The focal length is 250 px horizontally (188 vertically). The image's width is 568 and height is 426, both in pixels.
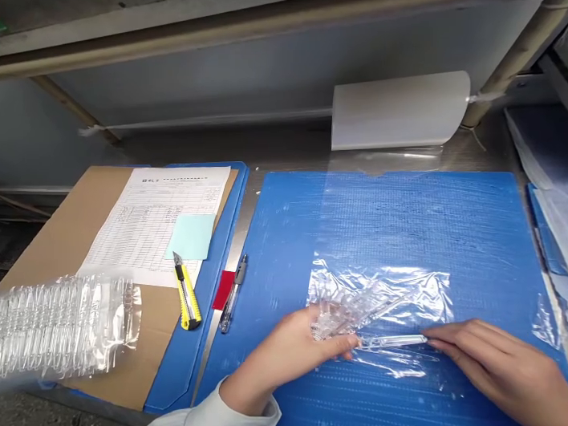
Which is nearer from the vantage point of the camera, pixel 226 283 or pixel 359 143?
pixel 226 283

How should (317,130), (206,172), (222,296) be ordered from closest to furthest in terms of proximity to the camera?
(222,296), (206,172), (317,130)

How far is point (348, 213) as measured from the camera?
39.2 cm

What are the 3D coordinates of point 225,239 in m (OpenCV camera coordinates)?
(-0.093, 0.055, 0.389)

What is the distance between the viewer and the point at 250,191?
17.60 inches

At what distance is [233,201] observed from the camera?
43.2 cm

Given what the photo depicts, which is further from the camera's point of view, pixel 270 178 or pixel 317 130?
pixel 317 130

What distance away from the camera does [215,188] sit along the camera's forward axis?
0.448 metres

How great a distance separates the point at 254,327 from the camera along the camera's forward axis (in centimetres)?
30.6

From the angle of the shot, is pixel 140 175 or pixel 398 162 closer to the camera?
pixel 398 162

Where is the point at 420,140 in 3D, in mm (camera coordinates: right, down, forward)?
(192, -136, 395)

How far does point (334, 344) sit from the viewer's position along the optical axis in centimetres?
23.0

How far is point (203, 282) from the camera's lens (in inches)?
13.78

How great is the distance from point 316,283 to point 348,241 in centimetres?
9.1

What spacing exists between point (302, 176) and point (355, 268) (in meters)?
0.220

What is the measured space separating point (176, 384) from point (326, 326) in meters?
0.219

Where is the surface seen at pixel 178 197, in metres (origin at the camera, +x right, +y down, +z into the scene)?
(-0.194, -0.038, 0.450)

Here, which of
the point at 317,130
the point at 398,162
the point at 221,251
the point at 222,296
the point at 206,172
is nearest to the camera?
the point at 222,296

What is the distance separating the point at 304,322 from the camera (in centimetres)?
23.8

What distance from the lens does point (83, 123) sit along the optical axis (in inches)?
21.02

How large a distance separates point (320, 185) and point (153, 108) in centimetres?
44.1

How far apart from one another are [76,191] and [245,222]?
40.8 centimetres

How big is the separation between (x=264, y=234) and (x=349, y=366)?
9.41 inches
